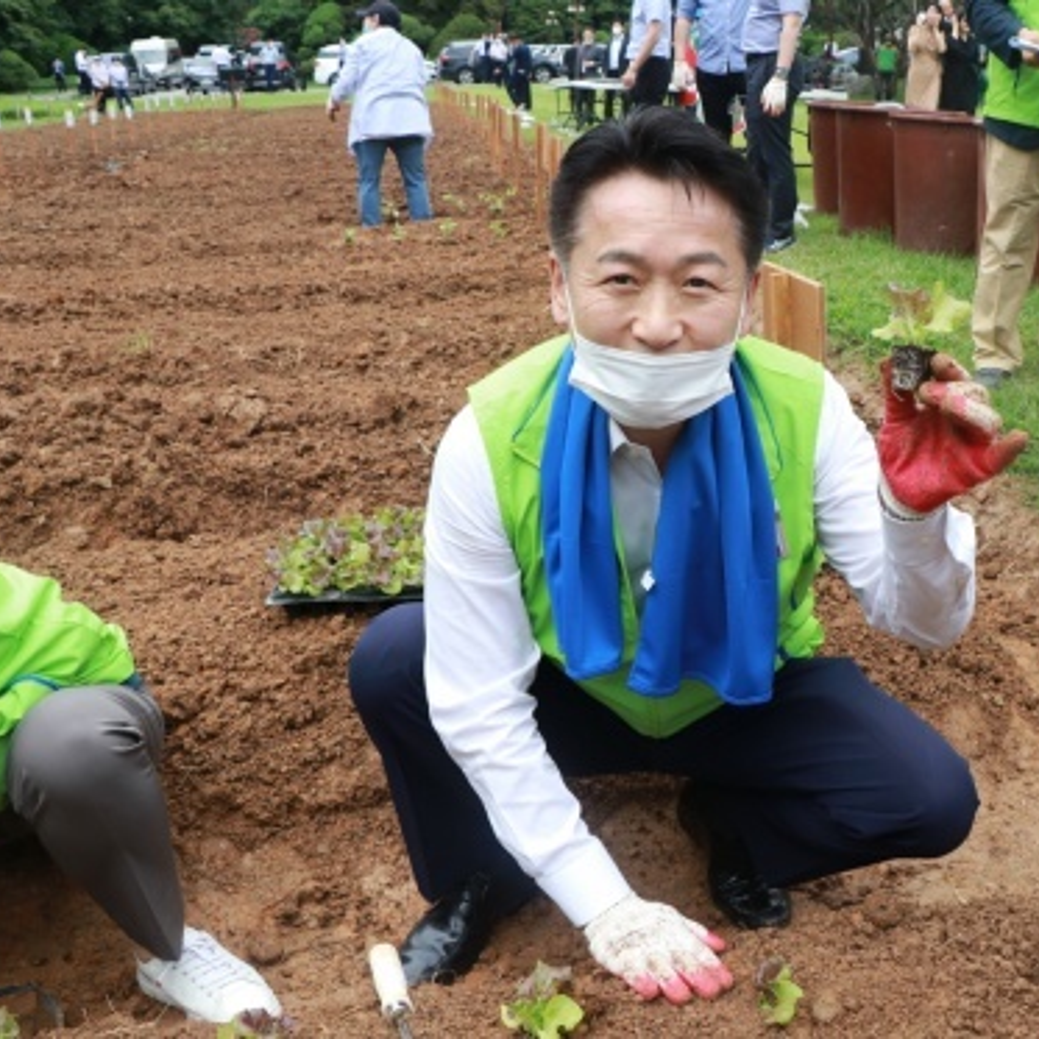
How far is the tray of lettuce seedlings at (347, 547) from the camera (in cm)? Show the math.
Opposite edges: (271, 556), (423, 552)
Physical size ≈ 37.4 cm
Apparent size = √((423 - 271)² + (556 - 552)²) = 152 px
Focal length ≈ 1340 px
Distance from the camera = focal length × physical size / apparent size = 1340 × 37.4 / 152 = 329.7 cm
